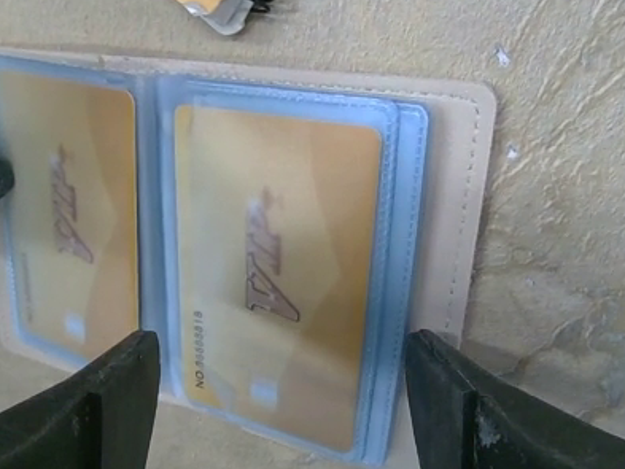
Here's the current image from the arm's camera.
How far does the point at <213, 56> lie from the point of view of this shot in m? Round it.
The camera is 0.16 m from the point at <213, 56>.
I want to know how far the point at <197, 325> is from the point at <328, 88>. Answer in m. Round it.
Approximately 0.07 m.
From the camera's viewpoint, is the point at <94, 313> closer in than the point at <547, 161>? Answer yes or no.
No
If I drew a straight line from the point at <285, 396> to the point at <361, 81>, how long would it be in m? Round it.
About 0.09 m apart.
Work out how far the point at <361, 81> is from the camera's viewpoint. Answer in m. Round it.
Its depth is about 0.14 m.
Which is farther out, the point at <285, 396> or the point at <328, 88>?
The farther one is the point at <285, 396>.
